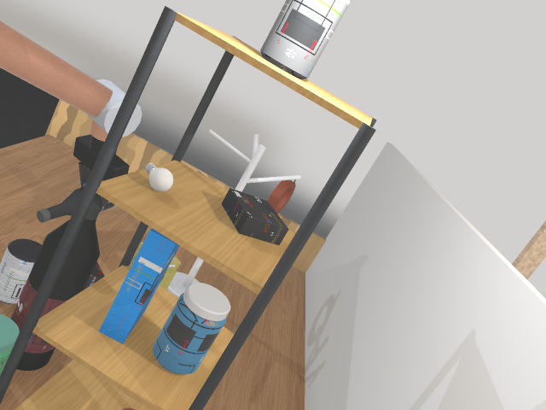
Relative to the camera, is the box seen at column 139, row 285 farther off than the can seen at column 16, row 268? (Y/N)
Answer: N
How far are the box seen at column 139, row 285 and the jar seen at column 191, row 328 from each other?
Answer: 89 mm
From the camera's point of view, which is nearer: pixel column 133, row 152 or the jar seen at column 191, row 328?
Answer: The jar seen at column 191, row 328
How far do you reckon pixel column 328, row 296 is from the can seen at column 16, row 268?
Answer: 819 mm
